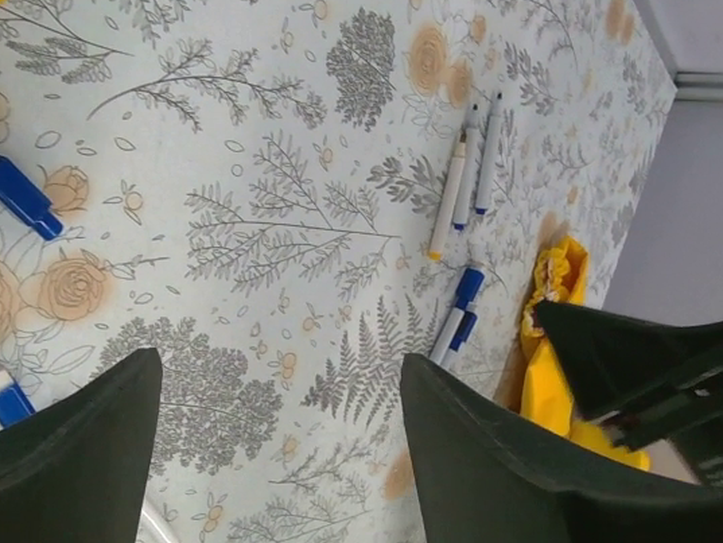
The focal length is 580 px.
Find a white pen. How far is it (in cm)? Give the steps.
Position in the image: (442, 227)
Endpoints: (433, 260), (465, 136)
Apparent size = sqrt((465 - 433)**2 + (260 - 136)**2) = 128 px
Physical size ~ 8.8 cm
Distance from the camera = focal length * physical size / apparent size = 580 * 8.8 / 128 = 39.9 cm
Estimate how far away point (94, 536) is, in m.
0.097
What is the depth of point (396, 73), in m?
0.335
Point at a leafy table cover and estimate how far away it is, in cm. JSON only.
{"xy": [224, 101], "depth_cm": 25.9}
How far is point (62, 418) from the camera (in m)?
0.097
